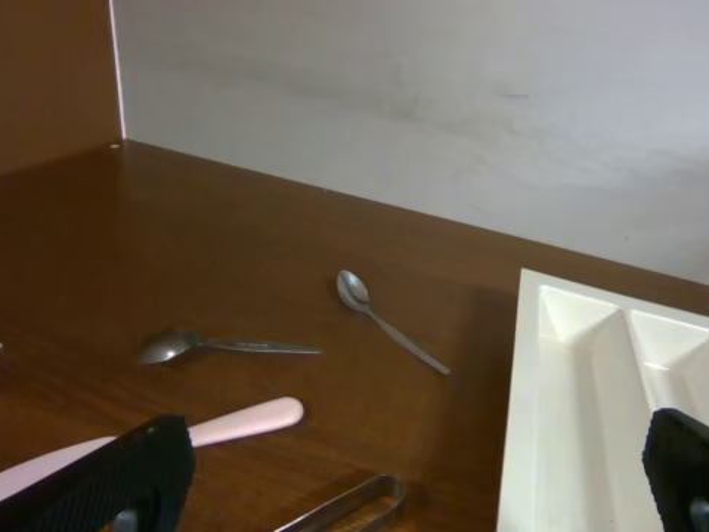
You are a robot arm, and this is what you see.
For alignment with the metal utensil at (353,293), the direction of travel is left.
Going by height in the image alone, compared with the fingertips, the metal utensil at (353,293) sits higher.
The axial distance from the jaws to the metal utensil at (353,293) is 306 millimeters.
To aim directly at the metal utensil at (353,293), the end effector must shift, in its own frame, down.
